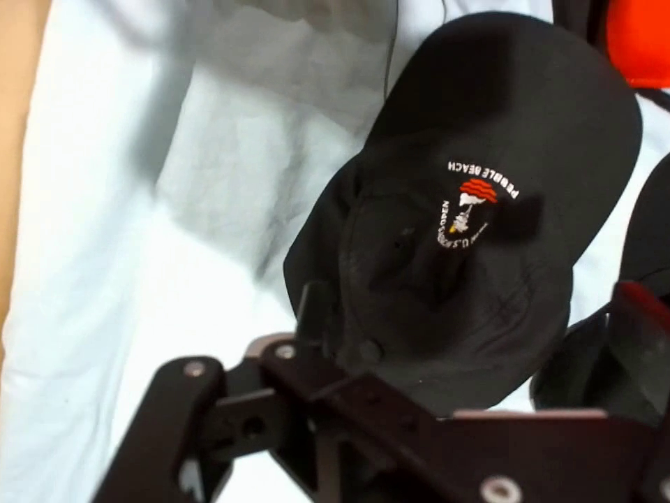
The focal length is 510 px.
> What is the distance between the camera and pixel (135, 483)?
Roughly 8.2 cm.
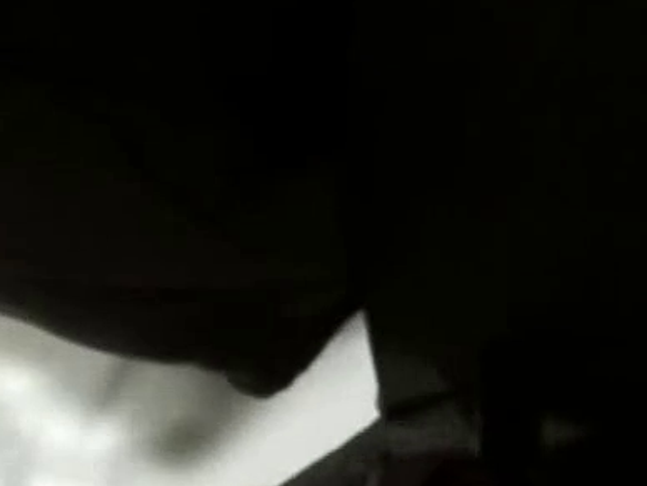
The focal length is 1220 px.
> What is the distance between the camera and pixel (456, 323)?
Roughly 15.8 cm.
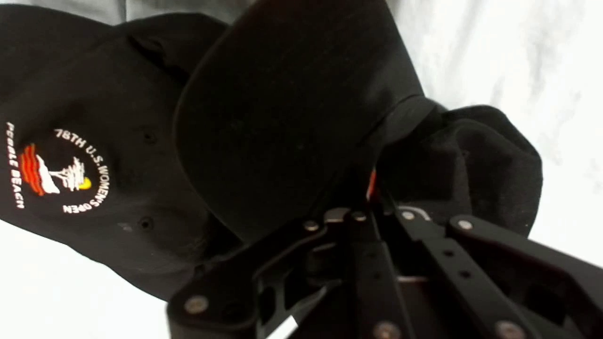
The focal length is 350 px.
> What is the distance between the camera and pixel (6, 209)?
Roughly 20.4 cm.
